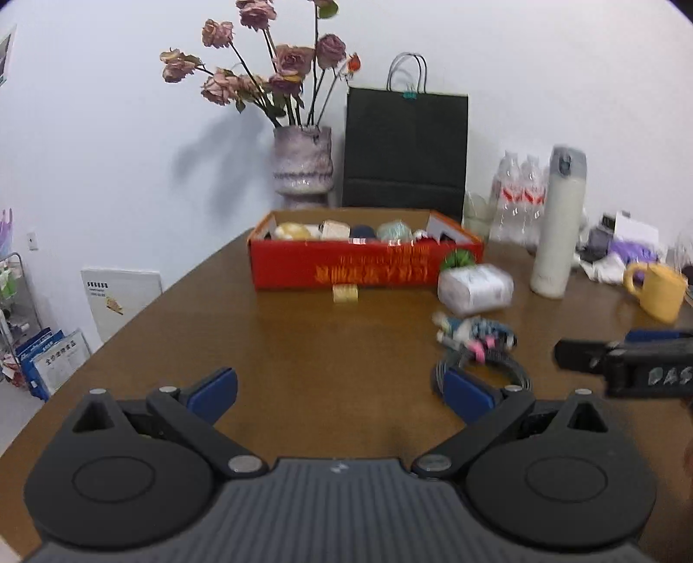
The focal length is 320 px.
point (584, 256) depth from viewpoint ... 0.611 metres.
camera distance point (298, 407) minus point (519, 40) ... -0.282 metres.
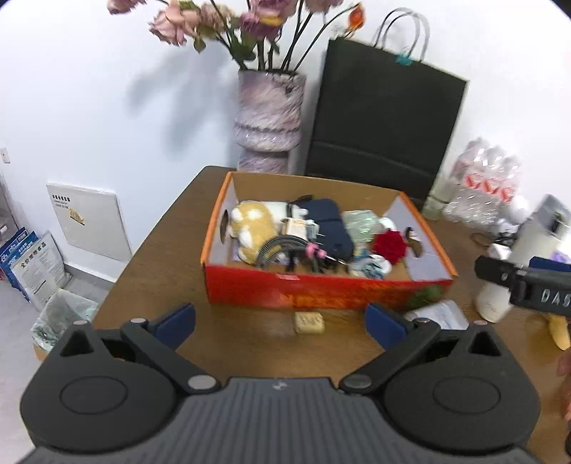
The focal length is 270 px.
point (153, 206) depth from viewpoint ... 0.739 metres.
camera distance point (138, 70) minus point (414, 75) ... 0.136 metres.
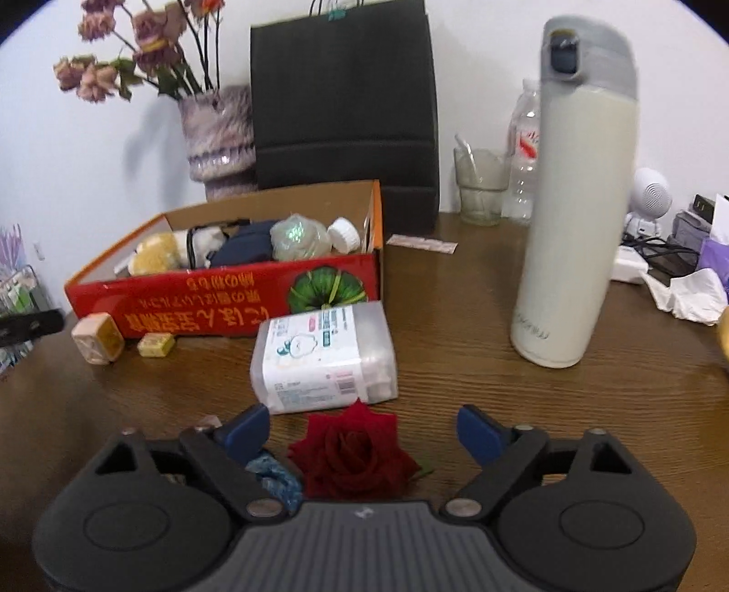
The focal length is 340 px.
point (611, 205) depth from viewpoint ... 0.142 metres.
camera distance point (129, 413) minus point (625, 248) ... -0.114 metres.
